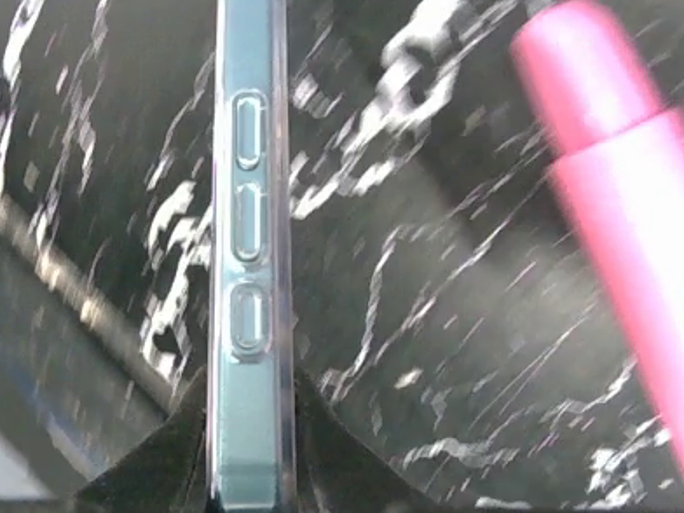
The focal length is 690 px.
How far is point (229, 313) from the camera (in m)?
0.09
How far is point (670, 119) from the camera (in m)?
0.17
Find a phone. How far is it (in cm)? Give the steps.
Location: (250, 409)
Endpoints: (213, 238), (288, 238)
Span in pixels = 288 − 213 = 75 px
Actual span ≈ 1.0 cm
Depth = focal length × actual span / span in pixels = 690 × 1.0 / 75 = 9.2 cm
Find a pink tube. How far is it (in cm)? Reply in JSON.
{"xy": [637, 196], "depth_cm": 16.6}
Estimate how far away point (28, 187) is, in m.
0.33
